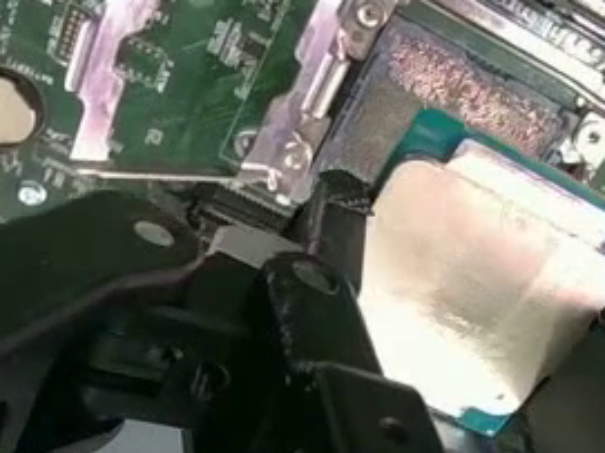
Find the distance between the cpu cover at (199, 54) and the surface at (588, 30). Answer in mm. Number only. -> 104
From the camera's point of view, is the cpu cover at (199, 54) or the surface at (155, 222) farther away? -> cpu cover at (199, 54)
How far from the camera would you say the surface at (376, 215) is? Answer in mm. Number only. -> 138
